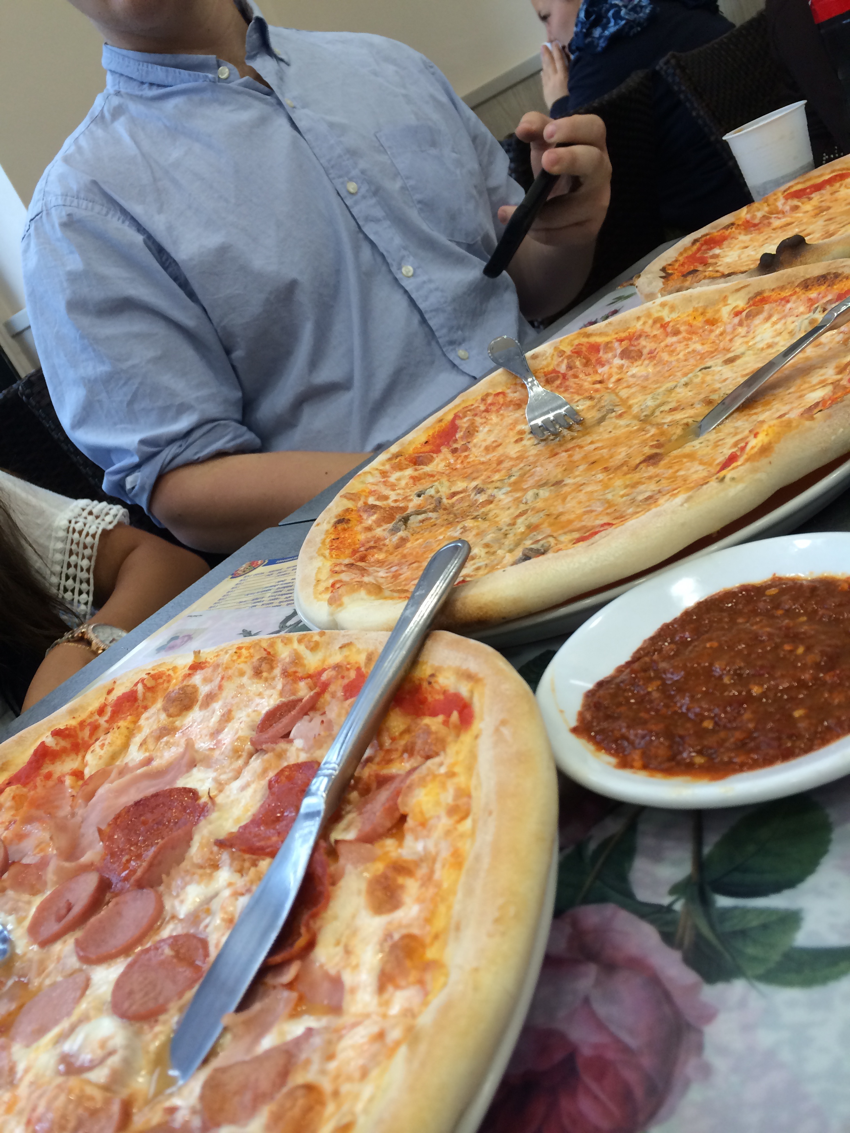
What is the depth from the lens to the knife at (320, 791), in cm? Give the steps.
Edge pixels: (465, 540), (176, 1077)
Actual size across the view ≈ 19.3 cm
Apparent size = √((465 − 176)² + (1077 − 540)²) = 610 px
Focal length ≈ 980 px
Depth = focal length × actual size ÷ apparent size = 980 × 19.3 ÷ 610 = 31.0 cm
